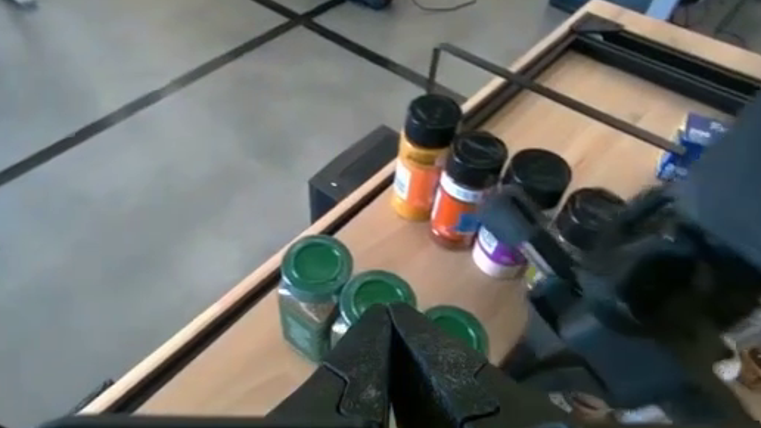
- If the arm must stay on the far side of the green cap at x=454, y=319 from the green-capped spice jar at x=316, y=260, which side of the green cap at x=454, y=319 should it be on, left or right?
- Right.
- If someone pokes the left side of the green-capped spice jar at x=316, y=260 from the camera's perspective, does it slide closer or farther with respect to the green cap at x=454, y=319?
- Closer.
